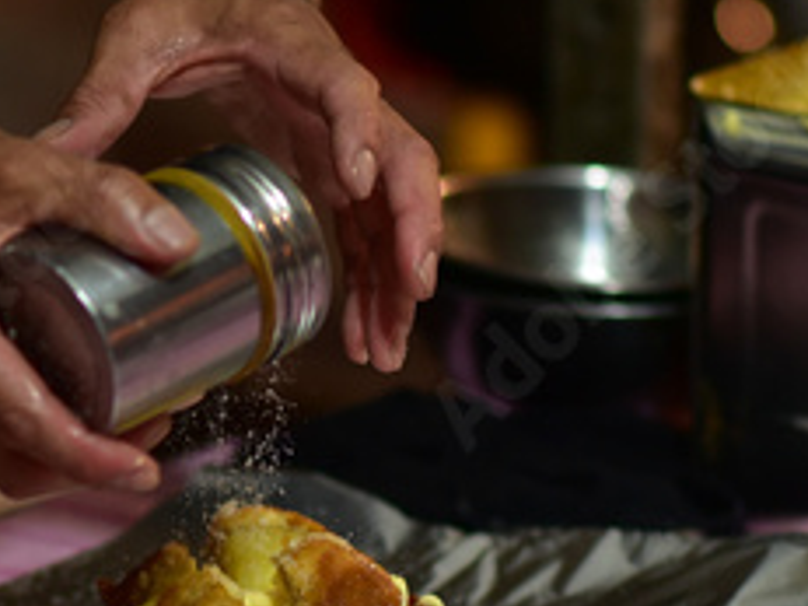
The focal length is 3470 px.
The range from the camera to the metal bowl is 1.32 metres.
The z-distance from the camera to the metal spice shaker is 0.98 metres.
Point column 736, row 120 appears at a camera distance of 1.24 metres.
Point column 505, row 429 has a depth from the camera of 1.36 metres.
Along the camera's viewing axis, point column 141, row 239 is 0.97 metres out.
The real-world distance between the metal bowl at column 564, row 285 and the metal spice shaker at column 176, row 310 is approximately 0.38 metres.
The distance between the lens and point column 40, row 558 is 1.26 metres.
